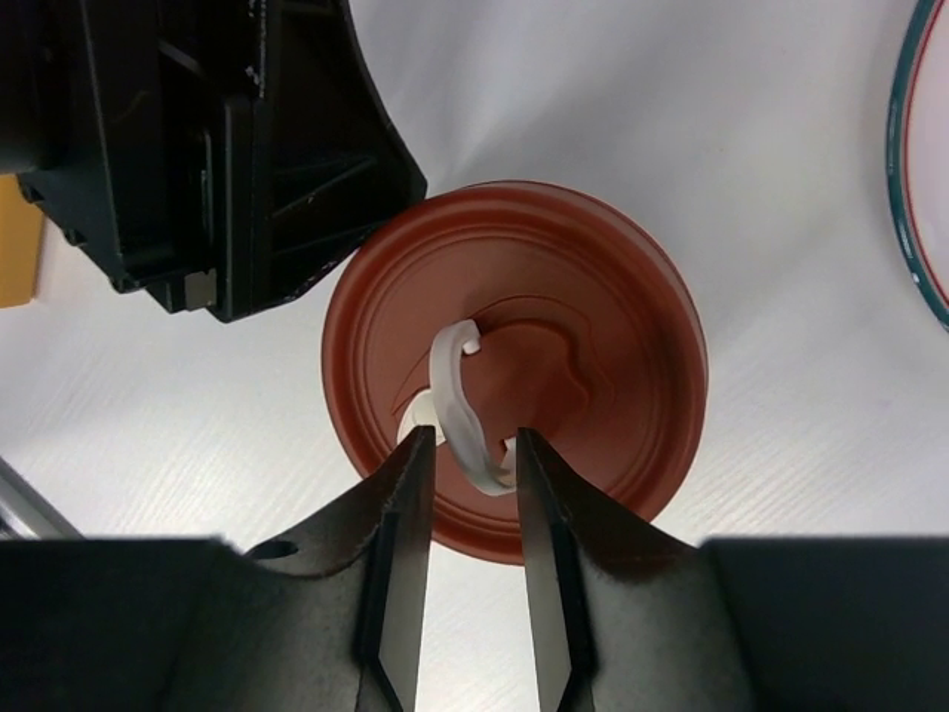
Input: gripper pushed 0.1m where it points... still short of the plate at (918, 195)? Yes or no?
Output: No
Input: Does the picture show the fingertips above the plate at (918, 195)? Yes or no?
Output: No
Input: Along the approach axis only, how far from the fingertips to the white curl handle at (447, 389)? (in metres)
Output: 0.008
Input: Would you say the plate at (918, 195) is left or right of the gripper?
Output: right
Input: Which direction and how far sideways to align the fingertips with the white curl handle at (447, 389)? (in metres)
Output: 0.007 left
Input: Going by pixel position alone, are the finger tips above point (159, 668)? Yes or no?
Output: Yes
